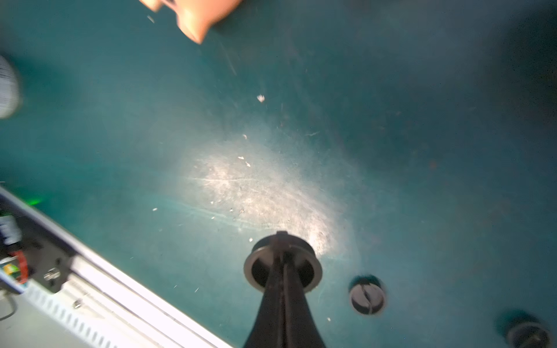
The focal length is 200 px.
[request] How much higher or lower than the tool line is the dark plug seen at (256, 259), as seen by the wrist camera? Answer in a sentence.
[reply] Relative to where the jaws point in the wrist view, the dark plug seen at (256, 259) is 0.6 cm up.
[request] Should the hand be moved left or right to match up with the dark plug seen at (256, 259)? Answer in a sentence.
[reply] Measured against the claw, the dark plug seen at (256, 259) lies left.
